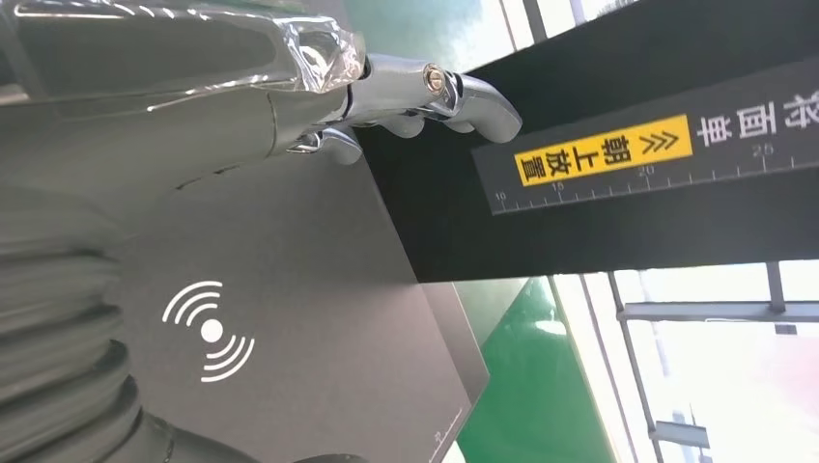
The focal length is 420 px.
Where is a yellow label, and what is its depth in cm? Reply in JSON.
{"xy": [655, 142], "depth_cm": 18.3}
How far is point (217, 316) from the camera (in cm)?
19.8
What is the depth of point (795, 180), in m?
0.16
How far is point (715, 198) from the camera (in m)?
0.18
